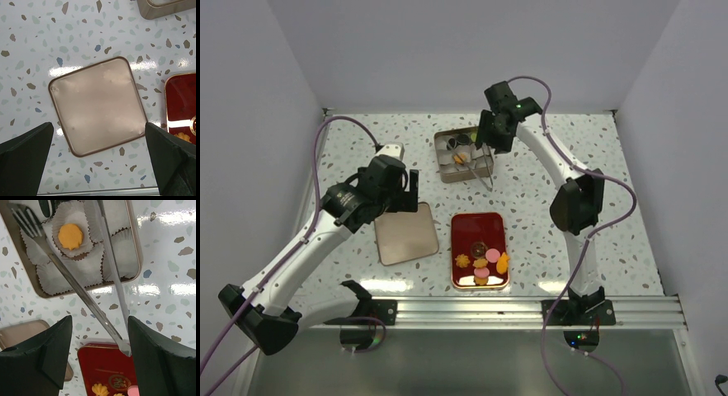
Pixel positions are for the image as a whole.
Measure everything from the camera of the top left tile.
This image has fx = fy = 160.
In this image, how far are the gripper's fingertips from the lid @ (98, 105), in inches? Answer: 8.2 inches.
